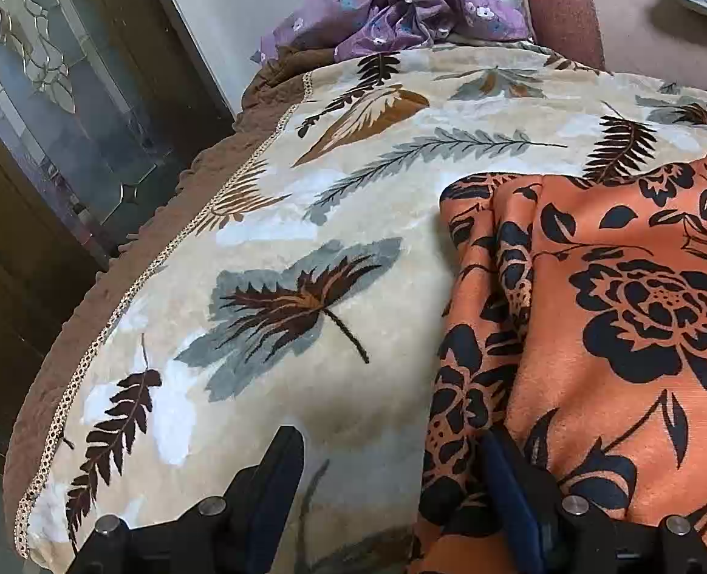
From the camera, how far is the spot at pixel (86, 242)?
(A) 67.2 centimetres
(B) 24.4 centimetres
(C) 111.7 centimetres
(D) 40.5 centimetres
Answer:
(A) 67.2 centimetres
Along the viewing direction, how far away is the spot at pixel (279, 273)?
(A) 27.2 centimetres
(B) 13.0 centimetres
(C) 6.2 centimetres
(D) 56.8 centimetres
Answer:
(A) 27.2 centimetres
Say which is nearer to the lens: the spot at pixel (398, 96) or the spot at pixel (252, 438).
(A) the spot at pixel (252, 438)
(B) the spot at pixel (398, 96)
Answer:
(A) the spot at pixel (252, 438)
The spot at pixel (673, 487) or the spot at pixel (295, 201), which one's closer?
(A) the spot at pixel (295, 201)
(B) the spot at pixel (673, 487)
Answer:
(B) the spot at pixel (673, 487)
